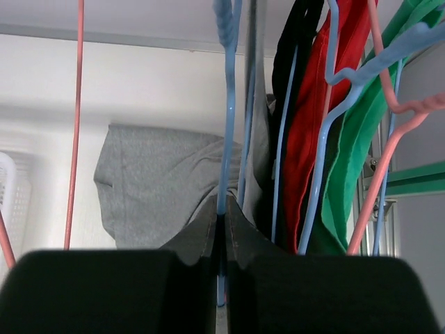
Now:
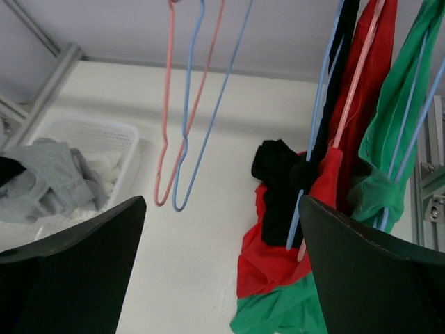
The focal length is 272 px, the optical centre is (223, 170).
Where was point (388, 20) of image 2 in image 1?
[360, 33]
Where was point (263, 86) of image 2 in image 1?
[182, 62]
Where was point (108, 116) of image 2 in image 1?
out of view
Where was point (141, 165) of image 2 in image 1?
[32, 191]
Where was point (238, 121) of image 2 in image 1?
[156, 115]
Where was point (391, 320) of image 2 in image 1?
on the gripper
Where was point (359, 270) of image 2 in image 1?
on the gripper
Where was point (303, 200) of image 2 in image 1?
on the gripper
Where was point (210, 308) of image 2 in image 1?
out of view
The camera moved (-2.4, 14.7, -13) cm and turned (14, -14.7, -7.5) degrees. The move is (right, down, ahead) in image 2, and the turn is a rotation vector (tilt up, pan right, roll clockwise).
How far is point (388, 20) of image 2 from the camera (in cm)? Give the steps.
Match in image 1: (360, 33)
Lens distortion: small
Without the rotation = (360, 33) rotated by (-14, 14.7, 7.5) degrees = (460, 116)
Parallax in y = 116 - 20 = 96 px
Pixels from centre = 116 - 170 = -54 px
Depth = (focal length · move down - pixels from centre · move ahead) / parallax = (272 · 14.7 - (-54) · (-13)) / 96 = (3998.4 - 702) / 96 = 3296.4 / 96 = 34.3 cm
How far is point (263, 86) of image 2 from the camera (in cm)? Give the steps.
Match in image 1: (182, 62)
Lens distortion: small
Without the rotation = (182, 62) rotated by (-14, 14.7, 7.5) degrees = (262, 134)
Parallax in y = 134 - 86 = 48 px
Pixels from centre = 134 - 170 = -36 px
Depth = (focal length · move down - pixels from centre · move ahead) / parallax = (272 · 14.7 - (-36) · (-13)) / 48 = (3998.4 - 468) / 48 = 3530.4 / 48 = 73.5 cm
